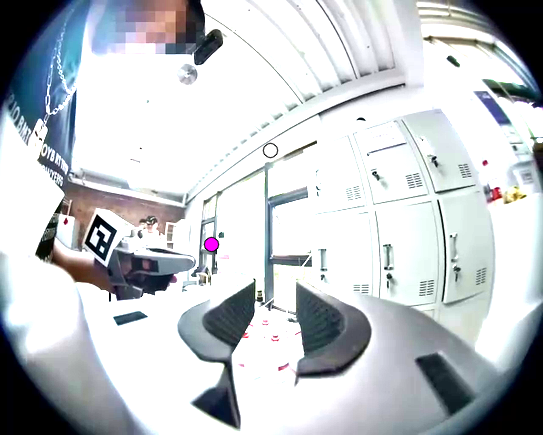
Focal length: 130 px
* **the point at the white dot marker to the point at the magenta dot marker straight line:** 2.67m
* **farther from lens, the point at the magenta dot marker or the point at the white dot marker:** the point at the magenta dot marker
